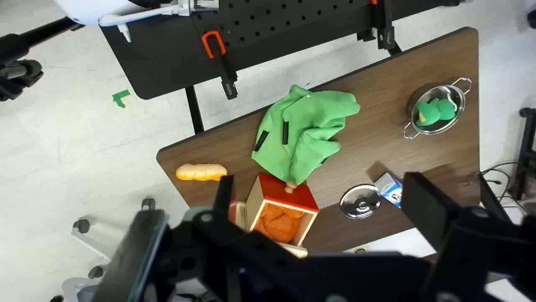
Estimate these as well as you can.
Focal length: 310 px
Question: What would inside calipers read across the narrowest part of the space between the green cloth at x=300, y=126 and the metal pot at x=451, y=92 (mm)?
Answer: 121 millimeters

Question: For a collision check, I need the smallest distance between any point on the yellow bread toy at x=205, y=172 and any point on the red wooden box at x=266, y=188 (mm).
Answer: 58 millimeters

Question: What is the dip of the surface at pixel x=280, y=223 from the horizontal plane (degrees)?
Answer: 23 degrees

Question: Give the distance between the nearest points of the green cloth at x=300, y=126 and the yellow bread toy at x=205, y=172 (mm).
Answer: 59 millimeters

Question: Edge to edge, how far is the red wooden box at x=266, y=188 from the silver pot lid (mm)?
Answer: 94 millimeters

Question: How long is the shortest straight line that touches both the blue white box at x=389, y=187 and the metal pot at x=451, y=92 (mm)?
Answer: 90 millimeters

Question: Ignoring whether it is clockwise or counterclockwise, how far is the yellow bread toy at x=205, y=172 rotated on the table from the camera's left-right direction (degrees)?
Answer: 6 degrees

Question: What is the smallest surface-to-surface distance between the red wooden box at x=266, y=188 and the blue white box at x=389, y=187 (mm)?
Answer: 150 millimeters

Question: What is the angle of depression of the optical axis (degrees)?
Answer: 58 degrees

